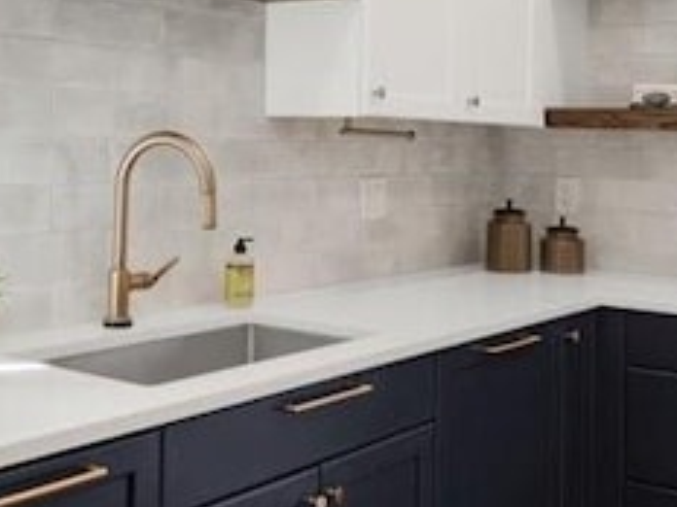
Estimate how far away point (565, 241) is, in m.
3.704
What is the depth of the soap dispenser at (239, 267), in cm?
285.3
